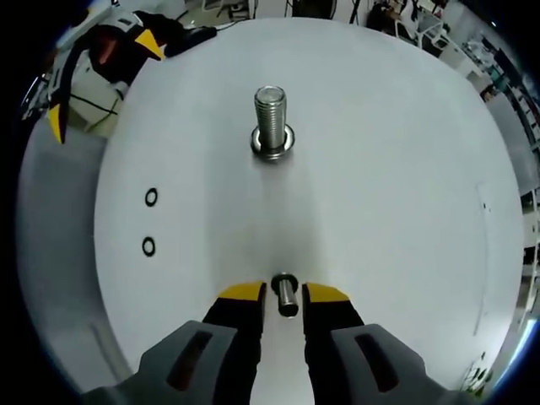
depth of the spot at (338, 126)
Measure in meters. About 0.159 meters.
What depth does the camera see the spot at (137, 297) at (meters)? About 0.125 meters.
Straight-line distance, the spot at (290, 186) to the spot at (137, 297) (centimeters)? About 19.3 centimeters.
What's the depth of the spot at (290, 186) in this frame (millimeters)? About 146 millimeters.
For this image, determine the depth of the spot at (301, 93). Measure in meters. About 0.169 meters.
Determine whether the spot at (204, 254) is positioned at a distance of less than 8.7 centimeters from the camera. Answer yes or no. No.
